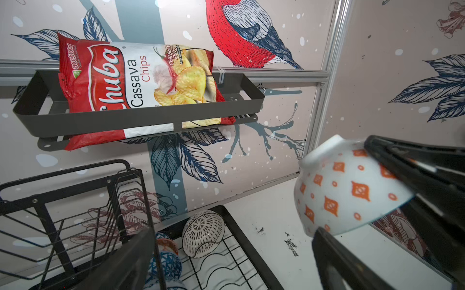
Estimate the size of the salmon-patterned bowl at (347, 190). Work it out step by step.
Real size ≈ 7.3 cm
Edge pixels: (298, 213), (379, 163)
Apparent size = √((379 - 298)² + (213 - 163)²) = 95 px
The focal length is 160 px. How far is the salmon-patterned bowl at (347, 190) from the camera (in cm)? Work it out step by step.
Distance = focal length × real size / apparent size = 160 × 7.3 / 95 = 12.3 cm
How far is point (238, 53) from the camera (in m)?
0.483
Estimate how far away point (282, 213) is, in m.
0.559
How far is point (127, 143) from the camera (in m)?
0.430
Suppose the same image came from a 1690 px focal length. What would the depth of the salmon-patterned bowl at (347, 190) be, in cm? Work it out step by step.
Distance = focal length × real size / apparent size = 1690 × 7.3 / 95 = 129.9 cm
